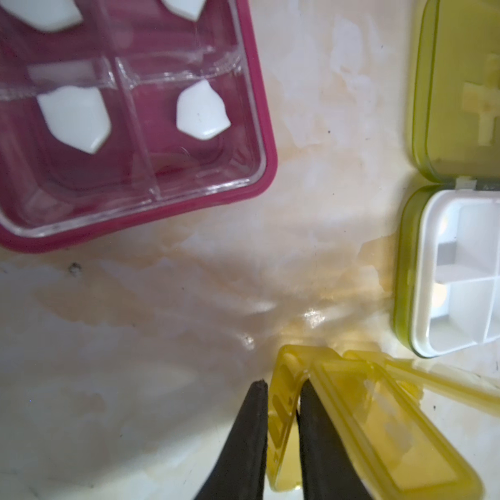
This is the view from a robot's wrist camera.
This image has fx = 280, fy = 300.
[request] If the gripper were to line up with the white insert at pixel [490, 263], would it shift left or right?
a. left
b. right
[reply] b.
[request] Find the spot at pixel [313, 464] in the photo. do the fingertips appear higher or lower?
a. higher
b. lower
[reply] a.
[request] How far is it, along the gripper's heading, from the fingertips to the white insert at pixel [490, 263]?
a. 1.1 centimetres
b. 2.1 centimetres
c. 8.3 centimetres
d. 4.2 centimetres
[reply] d.
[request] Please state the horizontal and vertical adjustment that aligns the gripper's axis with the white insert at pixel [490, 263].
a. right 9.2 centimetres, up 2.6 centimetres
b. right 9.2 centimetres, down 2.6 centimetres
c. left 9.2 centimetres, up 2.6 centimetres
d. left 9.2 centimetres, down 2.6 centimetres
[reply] a.
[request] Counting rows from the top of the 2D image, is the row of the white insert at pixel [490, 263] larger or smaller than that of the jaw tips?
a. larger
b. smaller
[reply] b.
